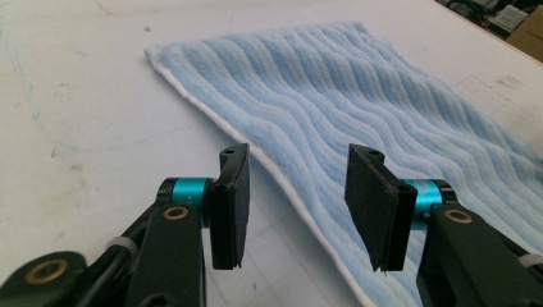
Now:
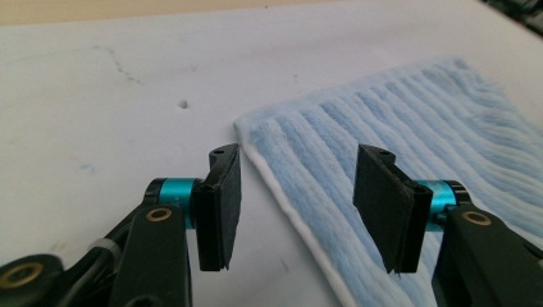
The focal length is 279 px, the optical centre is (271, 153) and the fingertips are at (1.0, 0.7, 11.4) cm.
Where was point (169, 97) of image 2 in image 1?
[137, 24]
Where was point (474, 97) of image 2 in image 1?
[361, 47]
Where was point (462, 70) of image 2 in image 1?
[357, 32]
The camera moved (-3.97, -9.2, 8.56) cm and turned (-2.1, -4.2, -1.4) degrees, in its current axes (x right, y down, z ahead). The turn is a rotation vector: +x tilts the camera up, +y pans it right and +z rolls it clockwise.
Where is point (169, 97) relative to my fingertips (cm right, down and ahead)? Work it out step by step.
Same point in image 1: (137, 24)
Lens distortion: small
With the camera's turn undone = (137, 24) rotated by (2.1, 4.2, 1.4) degrees = (162, 13)
Shift in y = 13 - 97 = -84 px
Pixels from centre = 13 - 153 = -140 px
Depth = (focal length · move down - pixels from centre · move ahead) / shift = (279 · (-9.2) - (-140) · 8.56) / (-84) = (-2566.8 - (-1198.4)) / (-84) = -1368.4 / (-84) = 16.3 cm
Right of the camera = (x - centre x) · depth / focal length = (169 - 271) · 16.3 / 279 = -6.0 cm
Down from the camera = (y - centre y) · depth / focal length = (97 - 153) · 16.3 / 279 = -3.3 cm
From the fingertips = (right, down, depth) - fingertips = (-6.0, -3.3, 16.3) - (1.0, 0.7, 11.4) = (-7.0, -4.0, 4.9) cm
Between the fingers? no
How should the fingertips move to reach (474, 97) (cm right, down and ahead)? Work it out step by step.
Same point in image 1: (361, 47)
Lens distortion: small
With the camera's turn undone = (361, 47) rotated by (2.1, 4.2, 1.4) degrees = (389, 35)
Shift in x = 389 - 474 = -85 px
Pixels from centre = 389 - 271 = 118 px
Depth = (focal length · move right - pixels from centre · move ahead) / shift = (279 · (-3.97) - 118 · 8.56) / (-85) = (-1107.63 - 1010.08) / (-85) = -2117.71 / (-85) = 24.9 cm
Right of the camera ≈ 18.3 cm
Down from the camera ≈ -5.0 cm
From the fingertips = (right, down, depth) - fingertips = (18.3, -5.0, 24.9) - (1.0, 0.7, 11.4) = (17.3, -5.7, 13.5) cm
Between the fingers? no
